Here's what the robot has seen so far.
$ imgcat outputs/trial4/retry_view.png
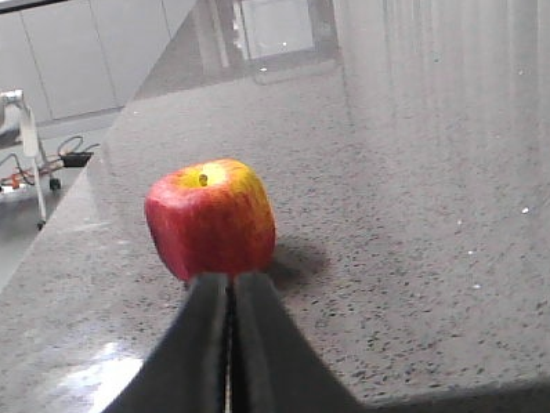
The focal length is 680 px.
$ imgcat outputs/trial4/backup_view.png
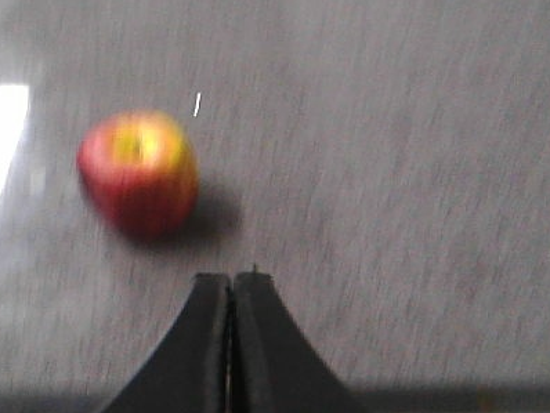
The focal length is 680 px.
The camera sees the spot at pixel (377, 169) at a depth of 47.6 cm.
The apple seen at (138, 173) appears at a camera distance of 39.1 cm.
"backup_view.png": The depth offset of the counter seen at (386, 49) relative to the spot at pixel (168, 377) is 50.7 cm.
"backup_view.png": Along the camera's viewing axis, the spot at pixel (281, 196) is 44.8 cm out.
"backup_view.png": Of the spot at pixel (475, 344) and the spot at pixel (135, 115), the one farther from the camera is the spot at pixel (135, 115).
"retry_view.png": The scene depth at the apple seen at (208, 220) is 36.2 cm.
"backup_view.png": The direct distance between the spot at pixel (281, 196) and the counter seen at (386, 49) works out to 21.8 cm.
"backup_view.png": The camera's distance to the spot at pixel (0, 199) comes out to 43.6 cm.
